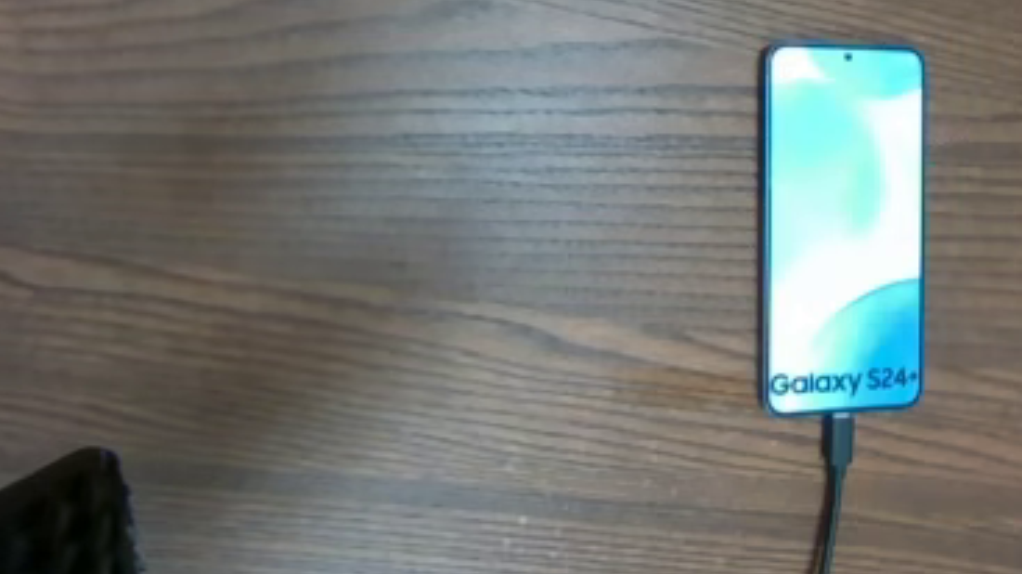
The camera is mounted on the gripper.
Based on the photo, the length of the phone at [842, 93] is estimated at 0.157 meters.
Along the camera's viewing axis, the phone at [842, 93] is 0.387 meters out.
